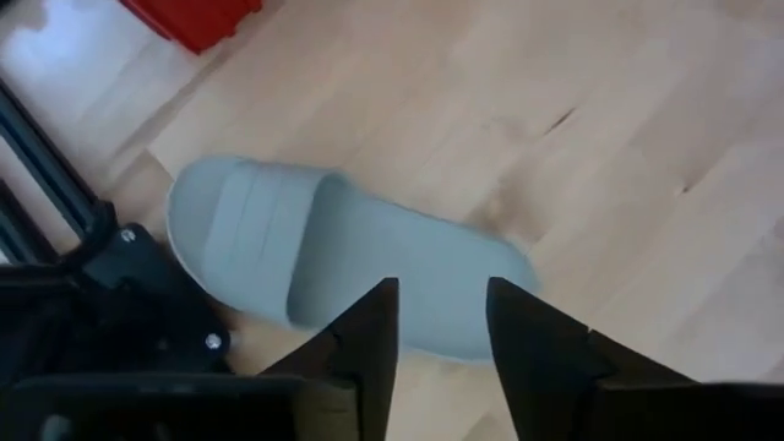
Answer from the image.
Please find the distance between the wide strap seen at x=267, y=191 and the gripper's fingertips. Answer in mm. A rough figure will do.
156 mm
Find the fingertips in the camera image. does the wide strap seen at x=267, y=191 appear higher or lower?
higher
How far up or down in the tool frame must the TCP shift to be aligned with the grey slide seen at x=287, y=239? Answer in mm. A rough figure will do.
down 28 mm
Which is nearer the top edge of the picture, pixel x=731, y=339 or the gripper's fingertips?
the gripper's fingertips
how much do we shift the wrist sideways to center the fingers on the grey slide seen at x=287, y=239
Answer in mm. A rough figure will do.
left 71 mm
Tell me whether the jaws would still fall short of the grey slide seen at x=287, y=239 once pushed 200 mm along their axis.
no
